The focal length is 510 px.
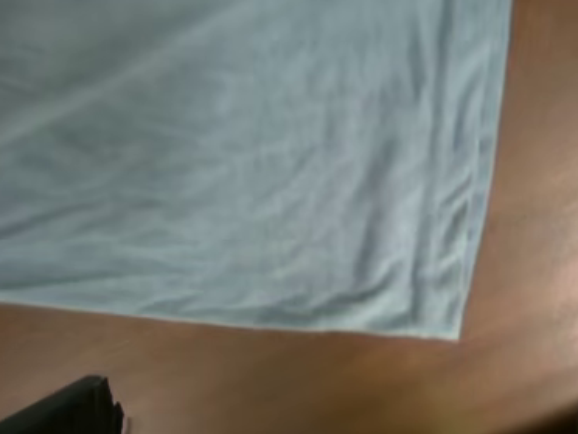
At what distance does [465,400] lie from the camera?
24.9 cm

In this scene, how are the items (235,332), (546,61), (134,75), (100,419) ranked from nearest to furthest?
1. (100,419)
2. (546,61)
3. (134,75)
4. (235,332)

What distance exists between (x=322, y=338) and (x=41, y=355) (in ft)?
0.467

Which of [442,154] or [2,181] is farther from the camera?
[2,181]

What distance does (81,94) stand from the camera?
0.236m

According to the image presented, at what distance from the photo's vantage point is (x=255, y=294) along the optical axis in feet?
0.812

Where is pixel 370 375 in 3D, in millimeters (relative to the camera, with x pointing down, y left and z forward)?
(80, -42, 252)

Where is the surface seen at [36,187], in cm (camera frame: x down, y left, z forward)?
(-1.4, 11.6, 24.9)

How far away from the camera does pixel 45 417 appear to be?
0.258 ft

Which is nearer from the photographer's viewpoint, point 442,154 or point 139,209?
point 442,154

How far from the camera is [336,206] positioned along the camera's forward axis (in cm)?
23.4

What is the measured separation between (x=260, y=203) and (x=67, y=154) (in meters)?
0.091

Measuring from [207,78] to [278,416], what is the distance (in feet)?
0.559

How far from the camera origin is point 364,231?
0.770ft

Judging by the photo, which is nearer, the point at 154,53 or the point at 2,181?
the point at 154,53

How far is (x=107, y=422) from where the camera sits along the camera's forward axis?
97mm

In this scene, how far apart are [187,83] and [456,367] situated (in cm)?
18.8

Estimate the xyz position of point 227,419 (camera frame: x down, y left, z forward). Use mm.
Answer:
(105, 31, 266)

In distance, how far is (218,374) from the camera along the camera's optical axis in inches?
10.27

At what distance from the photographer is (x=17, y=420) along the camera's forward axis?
77 millimetres

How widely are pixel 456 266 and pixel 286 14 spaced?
5.43 inches

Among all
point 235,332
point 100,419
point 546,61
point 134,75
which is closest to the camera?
point 100,419

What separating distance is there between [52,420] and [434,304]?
0.192 m
